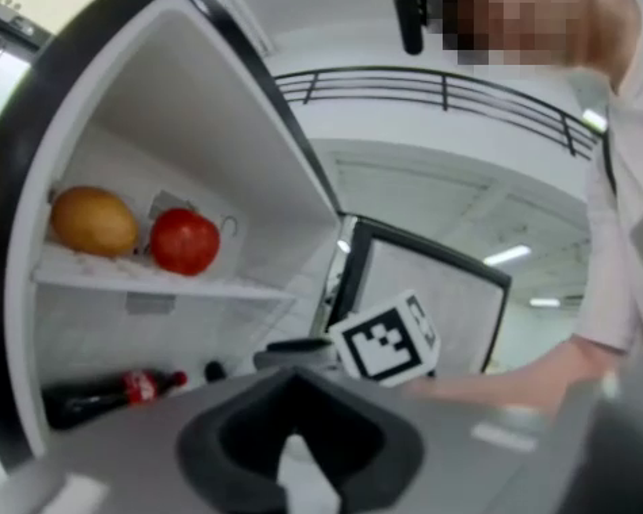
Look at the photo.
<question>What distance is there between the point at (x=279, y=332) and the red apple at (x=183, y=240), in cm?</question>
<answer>26.3cm</answer>
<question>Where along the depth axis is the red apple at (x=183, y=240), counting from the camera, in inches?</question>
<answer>6.9in</answer>
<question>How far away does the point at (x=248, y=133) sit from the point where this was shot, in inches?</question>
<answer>6.5in</answer>
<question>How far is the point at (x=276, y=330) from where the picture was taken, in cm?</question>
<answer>37.4cm</answer>
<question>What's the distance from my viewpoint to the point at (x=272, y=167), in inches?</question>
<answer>8.7in</answer>
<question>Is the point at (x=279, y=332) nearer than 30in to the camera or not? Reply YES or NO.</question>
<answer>YES</answer>
